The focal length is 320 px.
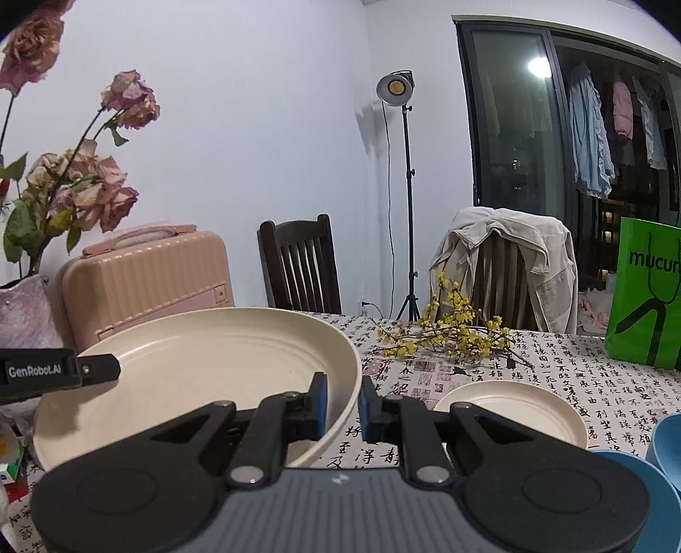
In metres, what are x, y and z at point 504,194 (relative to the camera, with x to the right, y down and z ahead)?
(1.046, -0.727, 1.751)

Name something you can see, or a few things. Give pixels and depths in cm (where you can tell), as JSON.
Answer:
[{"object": "desk", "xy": [486, 370], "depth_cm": 48.8}, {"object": "large cream plate", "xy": [192, 374], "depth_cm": 18.3}, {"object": "smaller cream plate", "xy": [511, 409], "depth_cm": 37.8}, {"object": "green bag", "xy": [647, 298]}]

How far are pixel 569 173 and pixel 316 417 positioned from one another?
7.192 feet

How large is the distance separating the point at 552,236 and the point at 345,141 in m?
1.062

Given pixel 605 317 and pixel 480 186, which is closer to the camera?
pixel 480 186

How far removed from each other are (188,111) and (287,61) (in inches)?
22.39

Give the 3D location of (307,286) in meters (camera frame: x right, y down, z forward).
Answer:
(-0.124, -0.077, 1.144)

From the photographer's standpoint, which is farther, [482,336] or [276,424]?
[482,336]

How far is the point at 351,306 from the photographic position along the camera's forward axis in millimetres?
1642

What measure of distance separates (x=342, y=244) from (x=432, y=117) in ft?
3.368

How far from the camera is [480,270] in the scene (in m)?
1.188

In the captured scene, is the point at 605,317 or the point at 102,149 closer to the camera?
the point at 102,149

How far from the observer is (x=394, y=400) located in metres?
0.097

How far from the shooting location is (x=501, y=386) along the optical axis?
1.313 feet

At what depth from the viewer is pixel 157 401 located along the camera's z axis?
160 mm

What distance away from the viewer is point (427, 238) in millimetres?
1787

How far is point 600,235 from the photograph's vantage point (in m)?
2.219

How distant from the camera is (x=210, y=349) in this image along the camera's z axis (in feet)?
0.673
